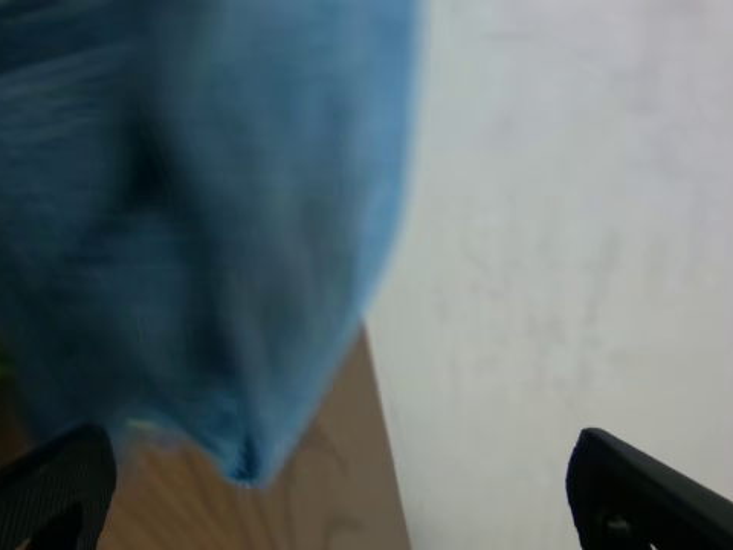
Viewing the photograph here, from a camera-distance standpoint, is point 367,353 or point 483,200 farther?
point 367,353

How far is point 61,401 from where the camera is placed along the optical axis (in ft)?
0.416

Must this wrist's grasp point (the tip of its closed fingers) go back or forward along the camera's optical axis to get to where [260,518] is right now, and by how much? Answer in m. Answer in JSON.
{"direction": "forward", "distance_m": 0.173}

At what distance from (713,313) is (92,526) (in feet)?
1.085

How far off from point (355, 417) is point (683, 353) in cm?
22.2

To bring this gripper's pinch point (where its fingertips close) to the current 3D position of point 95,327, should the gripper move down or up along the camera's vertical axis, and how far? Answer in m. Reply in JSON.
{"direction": "up", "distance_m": 0.020}

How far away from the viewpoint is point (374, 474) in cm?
44.0

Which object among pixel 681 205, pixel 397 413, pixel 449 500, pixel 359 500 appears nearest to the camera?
pixel 681 205

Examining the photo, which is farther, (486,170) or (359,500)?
(359,500)

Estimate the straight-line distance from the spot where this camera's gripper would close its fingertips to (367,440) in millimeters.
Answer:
329

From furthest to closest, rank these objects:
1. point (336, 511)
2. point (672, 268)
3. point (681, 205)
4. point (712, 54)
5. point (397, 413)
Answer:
point (397, 413) > point (336, 511) > point (672, 268) > point (681, 205) > point (712, 54)

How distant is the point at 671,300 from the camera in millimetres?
300

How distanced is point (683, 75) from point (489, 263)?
0.136 m

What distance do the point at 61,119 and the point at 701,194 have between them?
280 millimetres

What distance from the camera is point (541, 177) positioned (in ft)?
0.888

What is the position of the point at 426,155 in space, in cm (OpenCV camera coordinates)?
(3.3, -6.7, 28.0)

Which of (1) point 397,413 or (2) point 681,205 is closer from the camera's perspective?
(2) point 681,205

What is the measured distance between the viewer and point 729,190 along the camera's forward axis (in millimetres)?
252

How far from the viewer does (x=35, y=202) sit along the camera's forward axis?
0.109 meters

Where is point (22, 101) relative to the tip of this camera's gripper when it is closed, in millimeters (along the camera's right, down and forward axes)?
(-69, -72, 9)

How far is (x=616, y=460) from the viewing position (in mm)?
82

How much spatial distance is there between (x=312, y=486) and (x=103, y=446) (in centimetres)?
25.9

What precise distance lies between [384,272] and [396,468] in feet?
0.877

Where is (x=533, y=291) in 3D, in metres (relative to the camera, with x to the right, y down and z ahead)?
(0.105, 0.010, 0.319)

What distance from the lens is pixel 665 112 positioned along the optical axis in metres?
0.237

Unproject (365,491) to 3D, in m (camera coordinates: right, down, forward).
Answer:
(-0.001, 0.186, 0.425)

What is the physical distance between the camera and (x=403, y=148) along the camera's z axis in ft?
0.887
